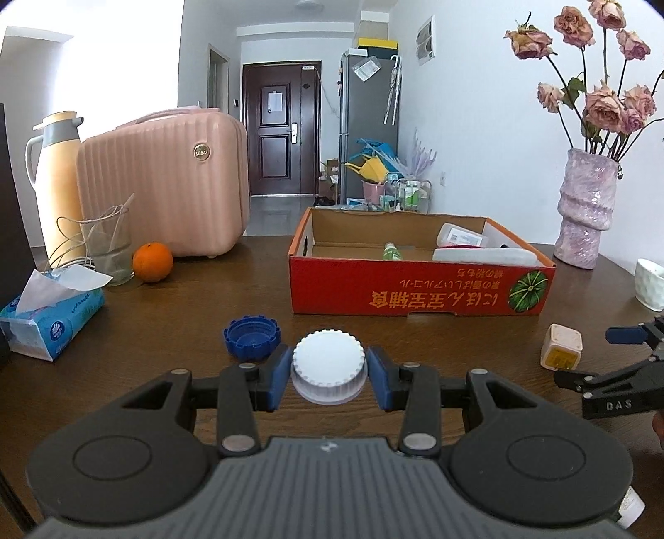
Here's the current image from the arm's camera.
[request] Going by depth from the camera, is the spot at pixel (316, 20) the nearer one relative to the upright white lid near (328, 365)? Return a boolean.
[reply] false
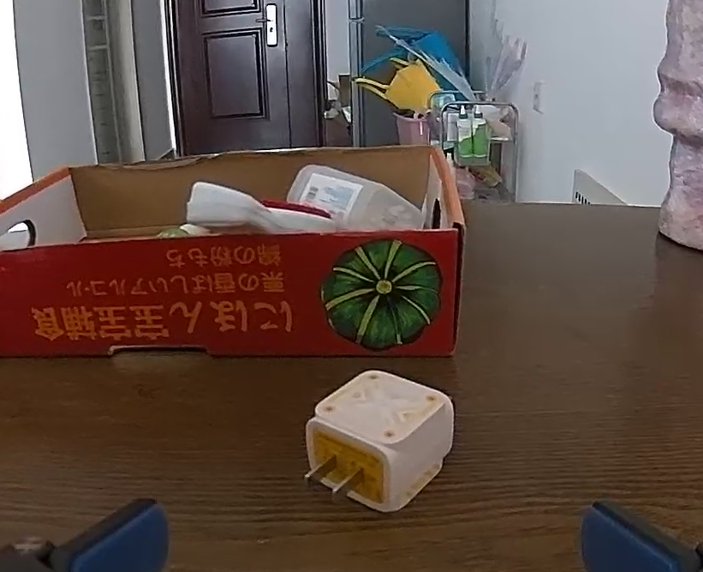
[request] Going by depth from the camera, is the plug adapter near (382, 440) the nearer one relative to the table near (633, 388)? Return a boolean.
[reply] true
